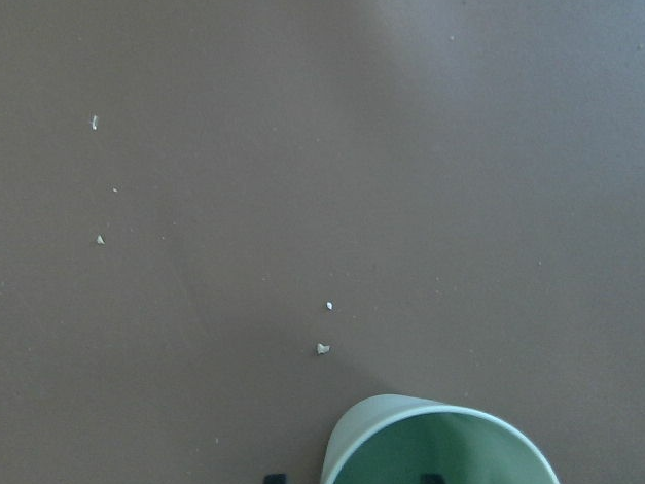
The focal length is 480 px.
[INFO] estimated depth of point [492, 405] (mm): 229
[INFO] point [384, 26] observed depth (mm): 256
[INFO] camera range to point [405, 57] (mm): 254
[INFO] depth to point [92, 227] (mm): 228
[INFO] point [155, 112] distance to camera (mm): 239
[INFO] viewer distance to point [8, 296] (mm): 220
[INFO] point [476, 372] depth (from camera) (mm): 231
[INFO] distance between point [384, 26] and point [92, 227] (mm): 182
